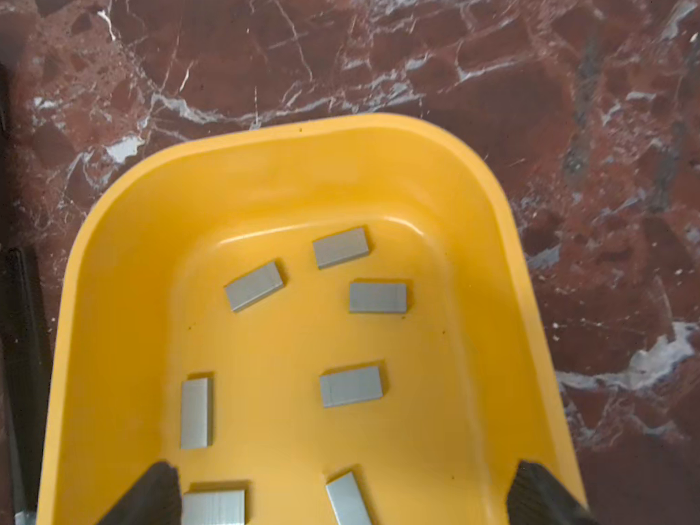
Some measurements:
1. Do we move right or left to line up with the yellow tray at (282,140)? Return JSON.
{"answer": "left"}
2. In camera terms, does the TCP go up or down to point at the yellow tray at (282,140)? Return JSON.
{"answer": "up"}
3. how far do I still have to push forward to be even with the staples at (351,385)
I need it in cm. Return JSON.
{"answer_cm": 9.0}
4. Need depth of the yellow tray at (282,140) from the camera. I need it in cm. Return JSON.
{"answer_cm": 18.6}
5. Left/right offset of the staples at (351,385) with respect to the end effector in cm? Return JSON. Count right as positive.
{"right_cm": 0.7}
